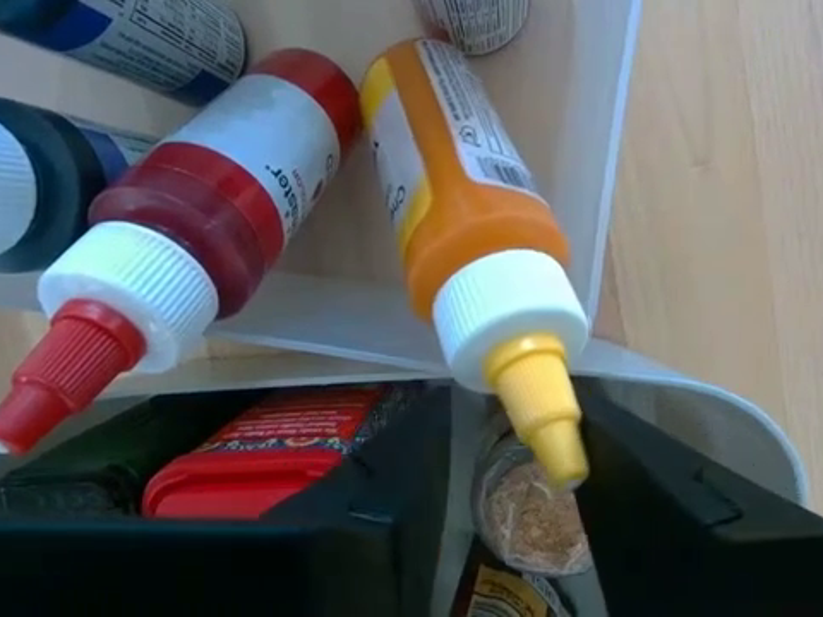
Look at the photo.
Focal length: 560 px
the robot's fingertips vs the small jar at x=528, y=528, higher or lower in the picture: higher
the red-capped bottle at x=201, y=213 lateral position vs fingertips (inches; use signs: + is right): -2.3
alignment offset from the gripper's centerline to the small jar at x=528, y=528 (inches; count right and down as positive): 0.3, 1.4
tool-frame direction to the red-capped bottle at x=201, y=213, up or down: up
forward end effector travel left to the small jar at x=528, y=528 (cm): 0.8
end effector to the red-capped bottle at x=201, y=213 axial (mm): 9
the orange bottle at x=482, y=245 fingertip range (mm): 34
